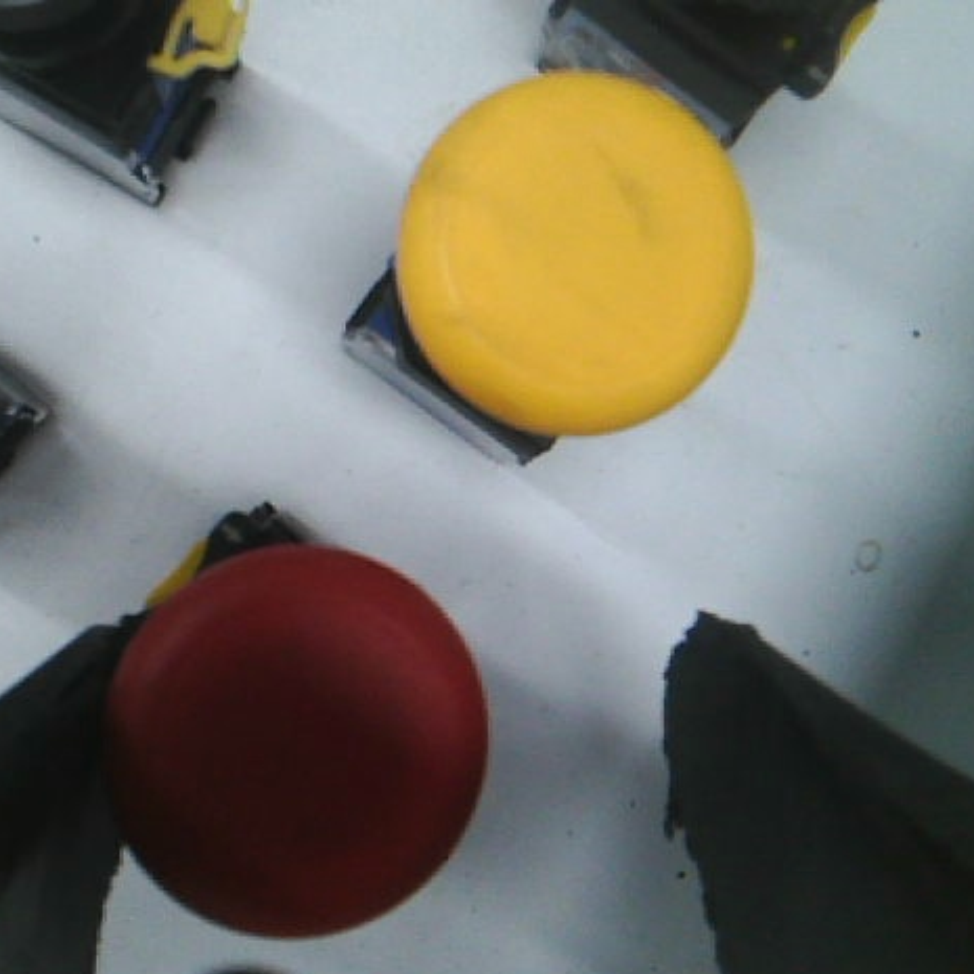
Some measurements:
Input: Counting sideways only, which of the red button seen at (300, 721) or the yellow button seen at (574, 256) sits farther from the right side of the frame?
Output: the red button
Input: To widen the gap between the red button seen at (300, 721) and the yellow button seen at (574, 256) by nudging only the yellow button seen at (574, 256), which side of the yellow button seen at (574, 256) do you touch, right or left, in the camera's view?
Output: left
